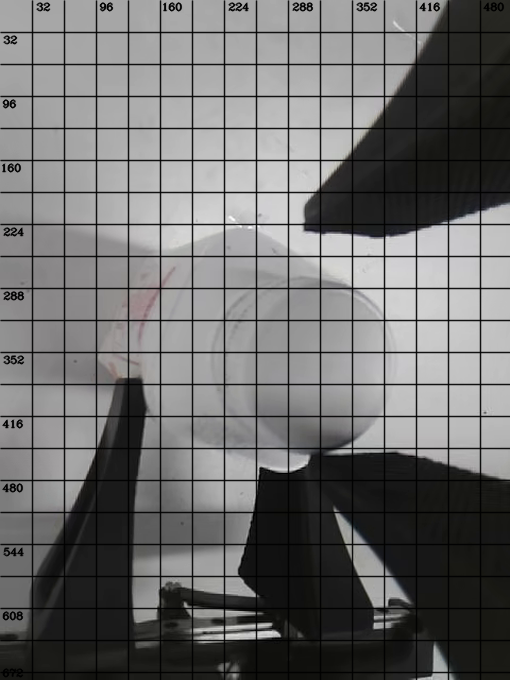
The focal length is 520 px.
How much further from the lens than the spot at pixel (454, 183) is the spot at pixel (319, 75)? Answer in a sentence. The spot at pixel (319, 75) is farther from the camera than the spot at pixel (454, 183) by 5.8 inches.
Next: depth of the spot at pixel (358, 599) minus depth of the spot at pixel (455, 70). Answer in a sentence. With the spot at pixel (455, 70) set to zero depth, the spot at pixel (358, 599) sits at 3.4 inches.
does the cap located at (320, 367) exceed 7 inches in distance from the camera no
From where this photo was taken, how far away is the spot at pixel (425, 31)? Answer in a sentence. Seen from the camera, the spot at pixel (425, 31) lies at a depth of 10.0 inches.
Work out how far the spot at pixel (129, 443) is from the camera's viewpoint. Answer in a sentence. The depth of the spot at pixel (129, 443) is 5.7 inches.
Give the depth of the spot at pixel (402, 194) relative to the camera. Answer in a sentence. The distance from the camera to the spot at pixel (402, 194) is 3.7 inches.
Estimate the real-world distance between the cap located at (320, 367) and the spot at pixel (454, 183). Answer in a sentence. Measured point to point, the cap located at (320, 367) and the spot at pixel (454, 183) are 1.6 inches apart.
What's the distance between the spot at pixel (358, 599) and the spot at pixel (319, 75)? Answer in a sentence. Taking depth into account, the spot at pixel (358, 599) and the spot at pixel (319, 75) are 8.3 inches apart.
